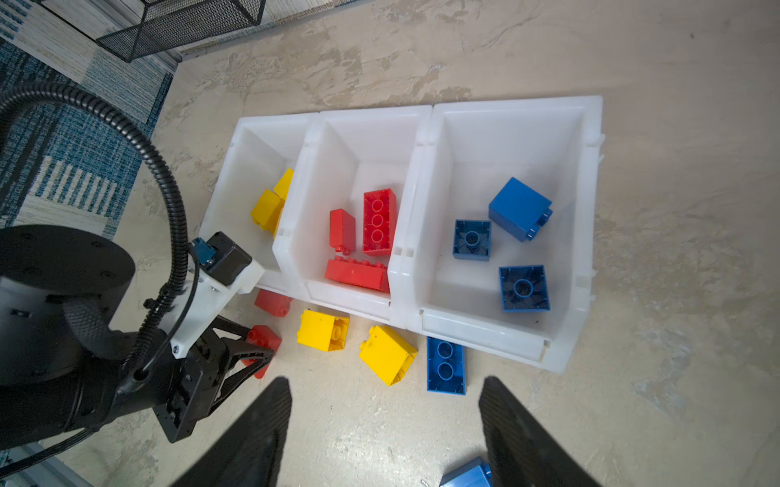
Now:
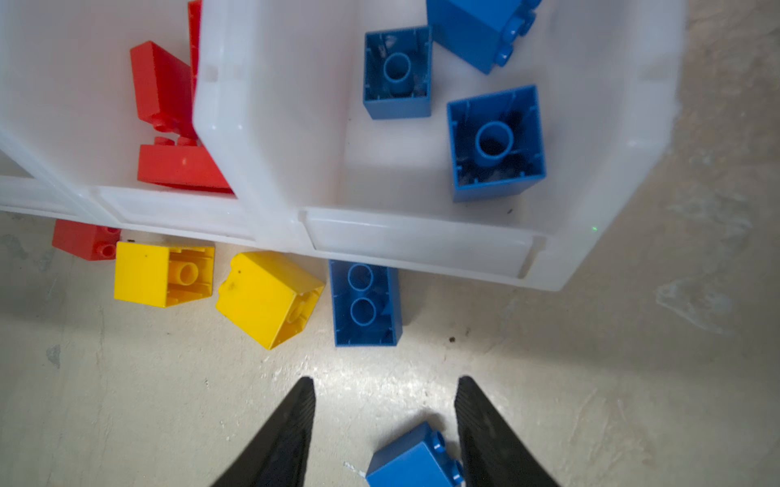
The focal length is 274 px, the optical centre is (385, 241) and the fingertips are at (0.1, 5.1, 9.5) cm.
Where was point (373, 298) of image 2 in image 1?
[452, 363]
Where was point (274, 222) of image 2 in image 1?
[406, 313]
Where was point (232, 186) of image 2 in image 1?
[392, 295]
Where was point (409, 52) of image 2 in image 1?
[479, 230]
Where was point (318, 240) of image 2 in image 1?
[425, 325]
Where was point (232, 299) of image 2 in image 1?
[369, 352]
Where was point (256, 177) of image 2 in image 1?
[406, 294]
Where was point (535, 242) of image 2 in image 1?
[544, 343]
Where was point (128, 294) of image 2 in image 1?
[306, 341]
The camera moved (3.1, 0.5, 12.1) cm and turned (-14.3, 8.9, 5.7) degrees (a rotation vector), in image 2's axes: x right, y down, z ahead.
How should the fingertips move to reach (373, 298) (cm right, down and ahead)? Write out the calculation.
Same point in image 1: (452, 363)
Lens distortion: small
Without the rotation = (452, 363) rotated by (14.3, -8.9, -5.7) degrees = (412, 281)
Shift in x = 412 - 373 = 39 px
Pixels from centre = 412 - 385 = 27 px
Depth = (focal length * move right - pixels from centre * move ahead) / shift = (274 * 3.1 - 27 * 12.1) / 39 = (849.4 - 326.7) / 39 = 522.7 / 39 = 13.4 cm
Right of the camera: about -0.6 cm
Down from the camera: about 2.6 cm
Offset = (right, down, depth) - fingertips = (-0.6, 2.6, 13.4) - (0.1, 5.1, 9.5) = (-0.7, -2.5, 3.9) cm
Between the fingers? no
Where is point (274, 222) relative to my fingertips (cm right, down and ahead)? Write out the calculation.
Same point in image 1: (406, 313)
Lens distortion: small
Without the rotation = (406, 313) rotated by (14.3, -8.9, -5.7) degrees = (367, 243)
Shift in x = 367 - 274 = 93 px
Pixels from centre = 367 - 385 = -18 px
Depth = (focal length * move right - pixels from centre * move ahead) / shift = (274 * 3.1 - (-18) * 12.1) / 93 = (849.4 - (-217.8)) / 93 = 1067.2 / 93 = 11.5 cm
Right of the camera = (x - centre x) * depth / focal length = (274 - 385) * 11.5 / 274 = -4.7 cm
Down from the camera = (y - centre y) * depth / focal length = (222 - 241) * 11.5 / 274 = -0.8 cm
Offset = (right, down, depth) - fingertips = (-4.7, -0.8, 11.5) - (0.1, 5.1, 9.5) = (-4.8, -5.9, 2.0) cm
Between the fingers? no
